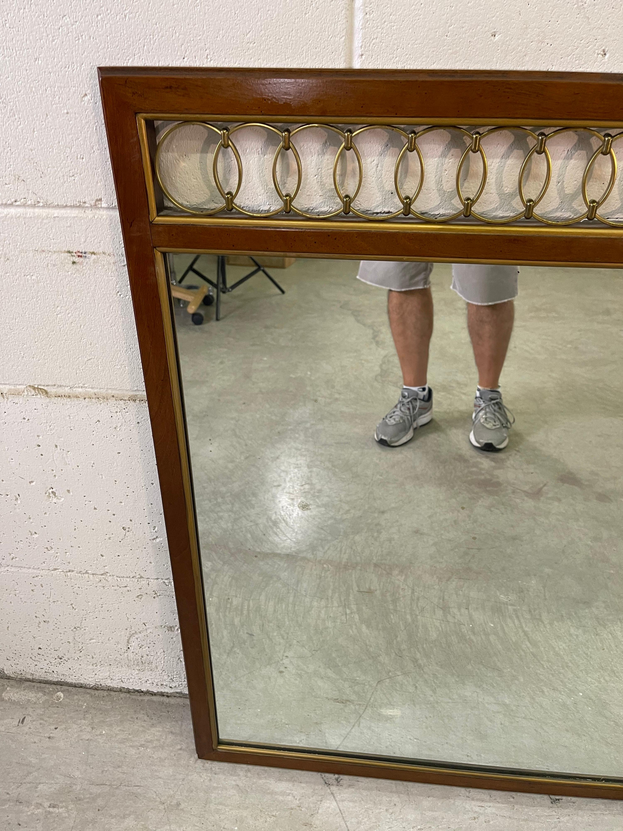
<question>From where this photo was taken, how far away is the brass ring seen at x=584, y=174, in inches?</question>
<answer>around 52.7 in</answer>
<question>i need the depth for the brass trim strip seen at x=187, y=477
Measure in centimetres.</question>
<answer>around 161.2 cm</answer>
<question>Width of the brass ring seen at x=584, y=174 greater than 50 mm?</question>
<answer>yes</answer>
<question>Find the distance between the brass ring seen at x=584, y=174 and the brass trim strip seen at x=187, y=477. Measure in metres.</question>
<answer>around 0.718 m</answer>
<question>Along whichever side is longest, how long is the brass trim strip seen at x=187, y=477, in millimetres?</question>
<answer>around 717 mm</answer>
